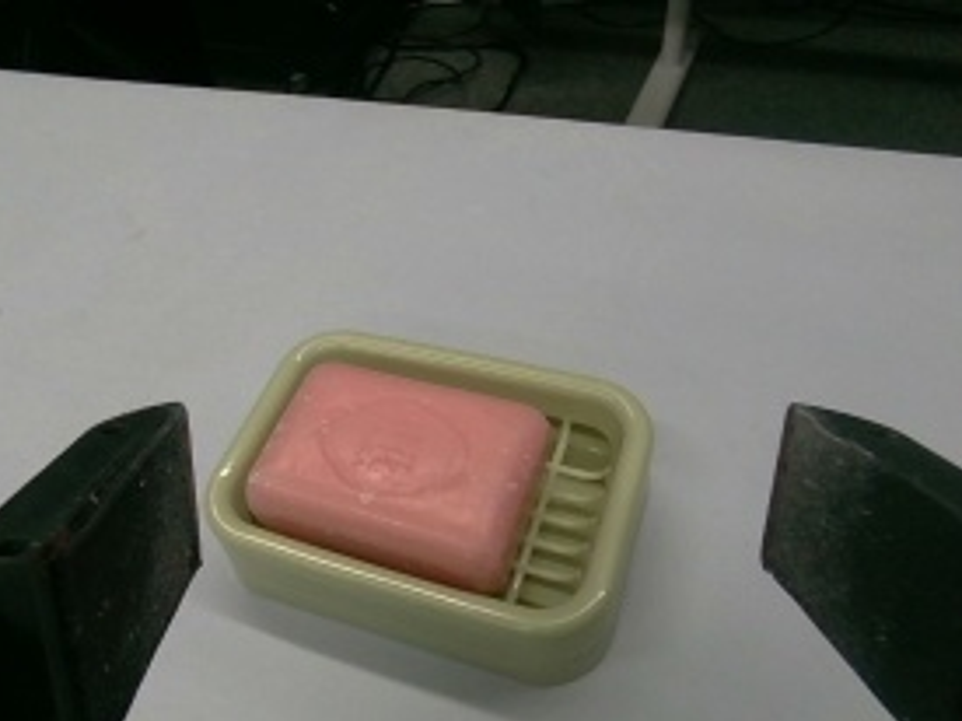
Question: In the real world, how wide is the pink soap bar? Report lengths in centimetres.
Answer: Around 5.2 centimeters

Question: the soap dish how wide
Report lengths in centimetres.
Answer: Around 12.2 centimeters

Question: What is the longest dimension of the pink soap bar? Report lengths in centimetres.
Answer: Around 7.5 centimeters

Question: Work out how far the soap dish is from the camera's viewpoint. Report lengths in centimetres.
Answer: Around 18.9 centimeters

